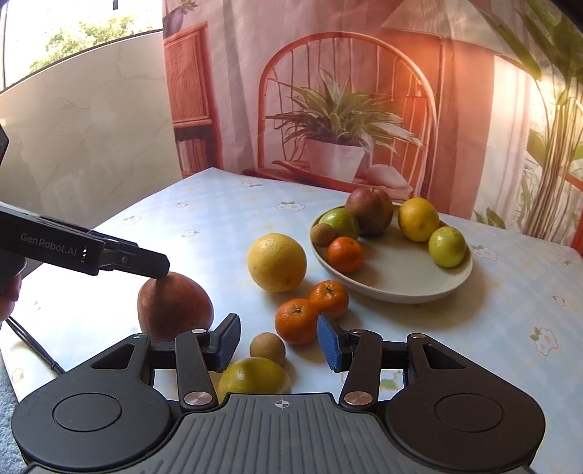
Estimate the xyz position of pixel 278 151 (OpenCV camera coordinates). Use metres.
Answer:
(-0.002, -0.252, 0.640)

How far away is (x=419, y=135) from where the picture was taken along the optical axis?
17.63 inches

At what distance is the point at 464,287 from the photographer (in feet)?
0.835

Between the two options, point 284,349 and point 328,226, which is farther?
point 328,226

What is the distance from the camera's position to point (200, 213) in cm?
43.2

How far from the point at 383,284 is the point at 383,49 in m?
0.445

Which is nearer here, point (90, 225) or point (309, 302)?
point (309, 302)

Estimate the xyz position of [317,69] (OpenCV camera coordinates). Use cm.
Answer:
(8.1, -38.5, 47.0)

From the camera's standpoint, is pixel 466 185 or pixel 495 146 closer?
pixel 495 146

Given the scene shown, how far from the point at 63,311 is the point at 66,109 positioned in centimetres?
88.2

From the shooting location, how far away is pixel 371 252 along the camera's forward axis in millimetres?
313

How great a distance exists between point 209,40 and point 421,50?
1.649ft

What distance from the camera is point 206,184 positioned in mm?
547

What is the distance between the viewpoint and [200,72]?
589 mm

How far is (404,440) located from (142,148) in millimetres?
1106

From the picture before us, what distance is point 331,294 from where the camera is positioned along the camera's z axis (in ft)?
0.739

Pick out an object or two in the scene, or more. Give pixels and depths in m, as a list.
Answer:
- table [218,203]: 0.459 m
- bowl [397,280]: 0.268 m

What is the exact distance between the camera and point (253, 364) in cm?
15.5
